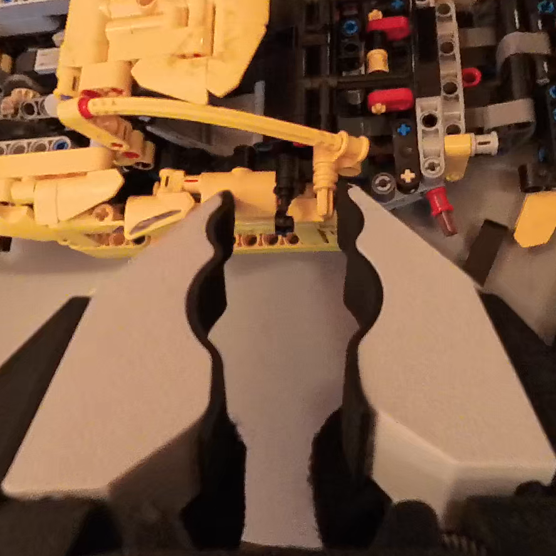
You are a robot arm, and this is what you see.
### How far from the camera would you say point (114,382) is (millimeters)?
Estimated at 79 millimeters.

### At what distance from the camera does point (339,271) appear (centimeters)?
Estimated at 18.3 centimeters.

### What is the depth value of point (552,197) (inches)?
Somewhere near 6.3 inches.

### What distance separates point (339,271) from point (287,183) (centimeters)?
I'd say 5.0 centimeters.

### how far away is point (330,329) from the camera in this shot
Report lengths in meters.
I'd say 0.180 meters.

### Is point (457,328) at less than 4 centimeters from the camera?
no

